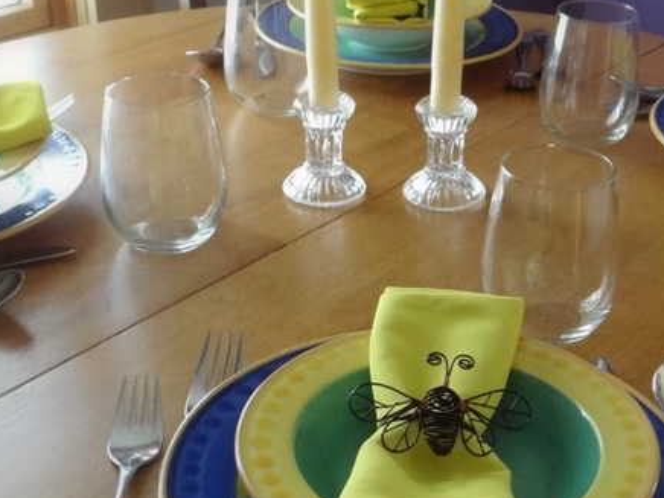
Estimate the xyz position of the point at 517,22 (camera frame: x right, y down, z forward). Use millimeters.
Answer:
(231, -282, 1364)

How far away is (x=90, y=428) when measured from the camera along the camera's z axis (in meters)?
0.70

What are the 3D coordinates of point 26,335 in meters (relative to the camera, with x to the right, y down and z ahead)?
(-0.21, 0.06, 0.79)

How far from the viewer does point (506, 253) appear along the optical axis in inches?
29.1

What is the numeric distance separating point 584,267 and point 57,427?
13.9 inches

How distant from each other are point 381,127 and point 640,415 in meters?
0.56

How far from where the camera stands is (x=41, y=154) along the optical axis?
100 cm

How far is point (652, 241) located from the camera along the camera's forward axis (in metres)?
0.91

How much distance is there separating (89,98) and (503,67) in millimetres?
456

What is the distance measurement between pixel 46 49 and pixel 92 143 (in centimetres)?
29

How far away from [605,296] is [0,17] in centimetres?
151

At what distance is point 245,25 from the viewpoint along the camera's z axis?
3.30 feet

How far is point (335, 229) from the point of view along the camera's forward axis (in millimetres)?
931

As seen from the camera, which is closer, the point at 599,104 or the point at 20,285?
the point at 20,285

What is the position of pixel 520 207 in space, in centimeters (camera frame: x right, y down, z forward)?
(12, -3, 70)

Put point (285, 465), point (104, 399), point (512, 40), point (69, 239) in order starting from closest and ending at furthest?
point (285, 465), point (104, 399), point (69, 239), point (512, 40)

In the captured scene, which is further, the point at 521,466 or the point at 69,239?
the point at 69,239

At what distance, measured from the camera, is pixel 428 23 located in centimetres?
119

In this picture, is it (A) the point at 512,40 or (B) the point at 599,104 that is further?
(A) the point at 512,40

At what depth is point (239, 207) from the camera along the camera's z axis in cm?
97

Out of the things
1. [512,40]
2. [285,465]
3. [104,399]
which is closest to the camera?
[285,465]

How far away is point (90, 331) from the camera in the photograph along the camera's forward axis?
798mm

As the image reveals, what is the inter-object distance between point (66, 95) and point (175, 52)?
0.16 m
